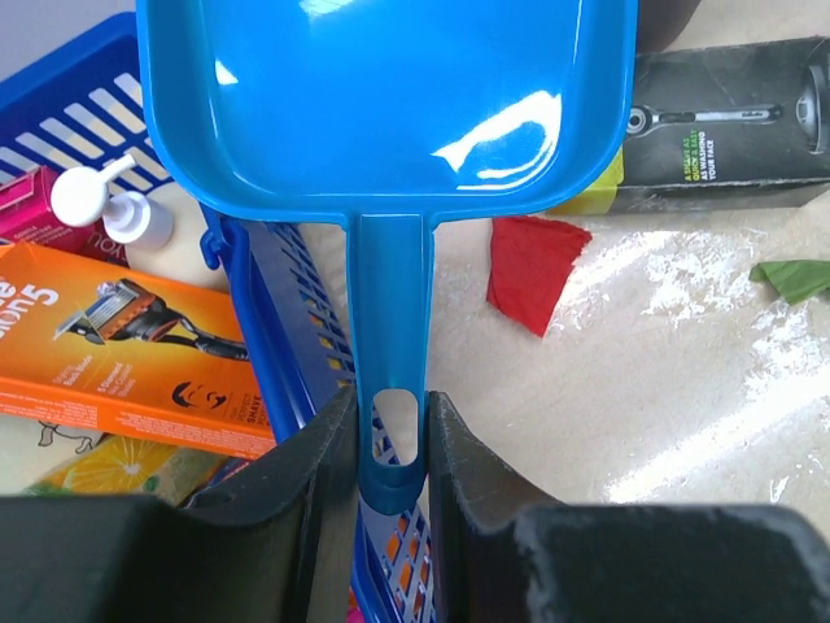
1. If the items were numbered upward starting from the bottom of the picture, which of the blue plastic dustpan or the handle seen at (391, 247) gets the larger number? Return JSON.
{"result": "the blue plastic dustpan"}
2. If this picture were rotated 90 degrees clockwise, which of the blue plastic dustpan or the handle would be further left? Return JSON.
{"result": "the handle"}
